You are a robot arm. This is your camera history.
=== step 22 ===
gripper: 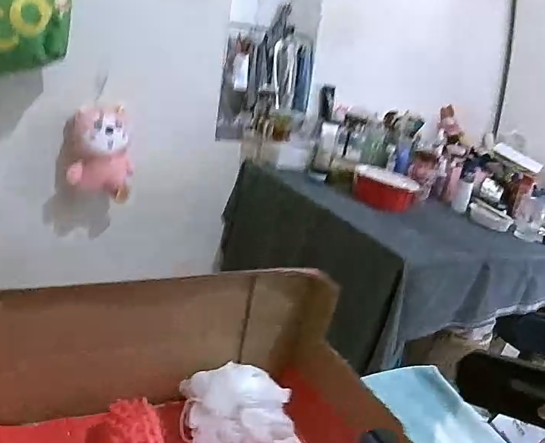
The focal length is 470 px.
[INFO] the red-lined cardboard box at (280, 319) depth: 0.44 metres
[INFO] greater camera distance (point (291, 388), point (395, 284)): point (395, 284)
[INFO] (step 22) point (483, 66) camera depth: 1.76 metres
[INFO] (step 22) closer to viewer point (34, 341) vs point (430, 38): point (34, 341)
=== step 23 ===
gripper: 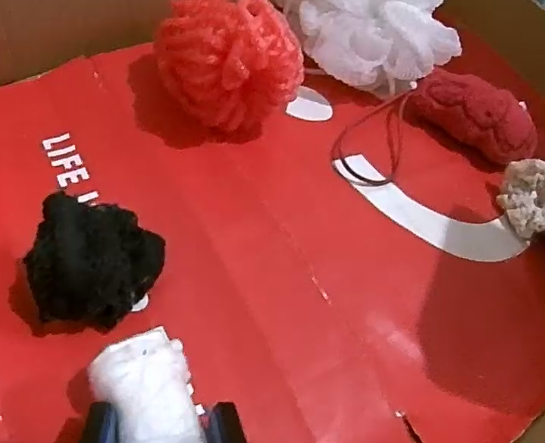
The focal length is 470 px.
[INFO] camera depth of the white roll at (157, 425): 0.10 metres
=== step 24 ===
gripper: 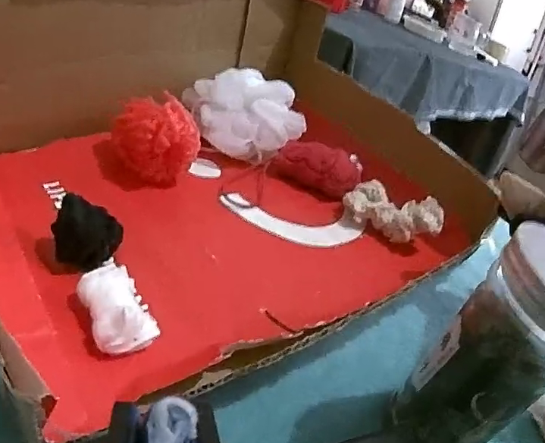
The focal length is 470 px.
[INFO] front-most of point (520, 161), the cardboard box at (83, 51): the cardboard box at (83, 51)
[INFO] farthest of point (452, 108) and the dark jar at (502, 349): point (452, 108)
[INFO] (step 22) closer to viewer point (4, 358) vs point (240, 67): point (4, 358)
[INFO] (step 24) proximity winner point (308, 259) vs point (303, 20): point (308, 259)
